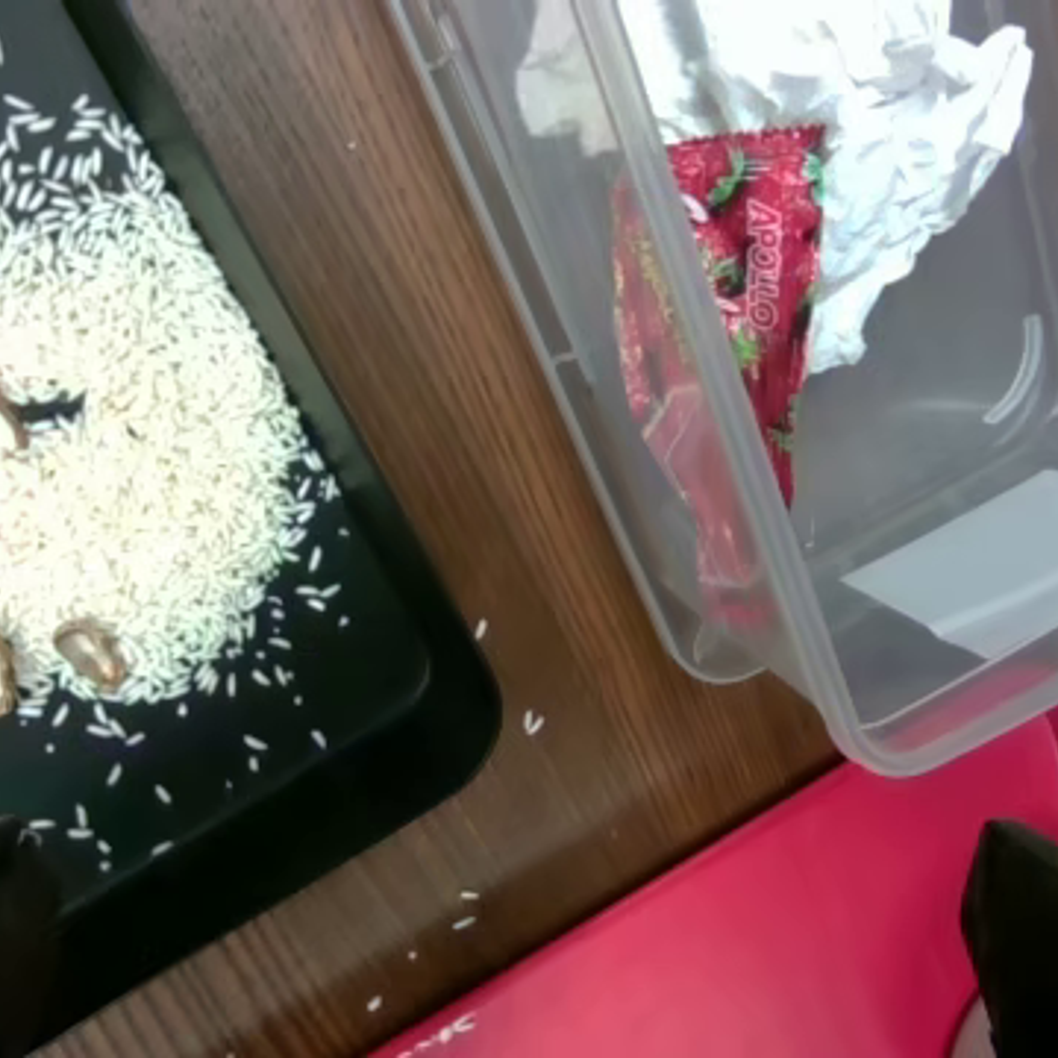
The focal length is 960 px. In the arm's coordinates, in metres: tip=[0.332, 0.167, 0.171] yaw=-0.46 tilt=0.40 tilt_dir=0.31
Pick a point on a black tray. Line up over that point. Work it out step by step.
Black tray: at (268, 824)
Going straight down, the gripper lands at: (321, 540)
Offset right in the picture ≈ -0.017 m
Offset up in the picture ≈ -0.082 m
Picture right, in the arm's axes = (cos(yaw), sin(yaw)) = (cos(-0.46), sin(-0.46)) = (0.896, -0.444)
Picture up, in the arm's axes = (-sin(yaw), cos(yaw)) = (0.444, 0.896)
Move = offset right * picture right + offset up * picture up = -0.017 * (0.896, -0.444) + (-0.082) * (0.444, 0.896) = (-0.052, -0.066) m
Goal = tip + move = (0.332, 0.167) + (-0.052, -0.066) = (0.280, 0.101) m
Length of the move = sqrt((-0.052)^2 + (-0.066)^2) = 0.084 m
Lined up to begin with (within 0.02 m)? 0.084 >= 0.02, so no
